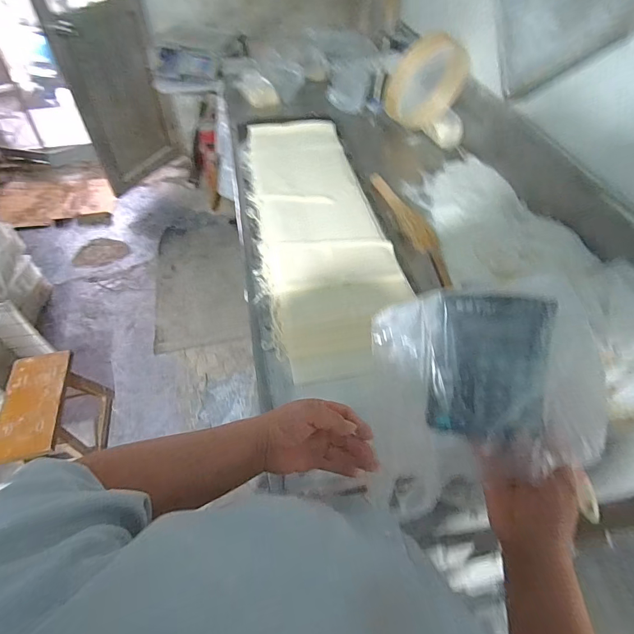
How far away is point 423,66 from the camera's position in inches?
45.69

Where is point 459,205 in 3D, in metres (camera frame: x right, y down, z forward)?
(0.384, -0.309, 1.010)

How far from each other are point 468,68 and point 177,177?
5.433ft

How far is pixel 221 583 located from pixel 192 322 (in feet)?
4.78

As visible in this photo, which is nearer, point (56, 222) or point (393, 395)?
point (393, 395)

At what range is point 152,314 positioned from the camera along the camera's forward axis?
1612 millimetres

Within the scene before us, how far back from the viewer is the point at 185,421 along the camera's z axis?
140.2 cm

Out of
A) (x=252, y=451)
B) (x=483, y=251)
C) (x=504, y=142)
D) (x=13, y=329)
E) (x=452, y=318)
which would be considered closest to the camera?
(x=452, y=318)

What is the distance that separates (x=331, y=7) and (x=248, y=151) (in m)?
1.14

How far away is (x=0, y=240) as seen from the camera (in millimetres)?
1329

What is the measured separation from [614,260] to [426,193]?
46.3cm

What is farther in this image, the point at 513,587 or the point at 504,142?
the point at 504,142

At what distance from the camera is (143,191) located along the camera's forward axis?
6.635 ft

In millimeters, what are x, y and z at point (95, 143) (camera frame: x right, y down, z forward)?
(-1041, -820, 1666)

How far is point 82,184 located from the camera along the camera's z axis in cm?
204.7

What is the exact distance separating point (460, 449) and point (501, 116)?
0.99 m

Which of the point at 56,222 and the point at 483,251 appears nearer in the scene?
the point at 483,251

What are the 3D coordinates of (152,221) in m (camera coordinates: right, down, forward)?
(-0.868, -0.510, 1.928)

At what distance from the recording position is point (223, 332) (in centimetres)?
156.9

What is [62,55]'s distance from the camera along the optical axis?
1.39 metres

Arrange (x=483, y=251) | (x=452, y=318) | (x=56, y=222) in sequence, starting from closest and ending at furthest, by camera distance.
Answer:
(x=452, y=318)
(x=483, y=251)
(x=56, y=222)

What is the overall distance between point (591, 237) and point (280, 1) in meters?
1.63

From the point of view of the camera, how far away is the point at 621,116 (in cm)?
71.7
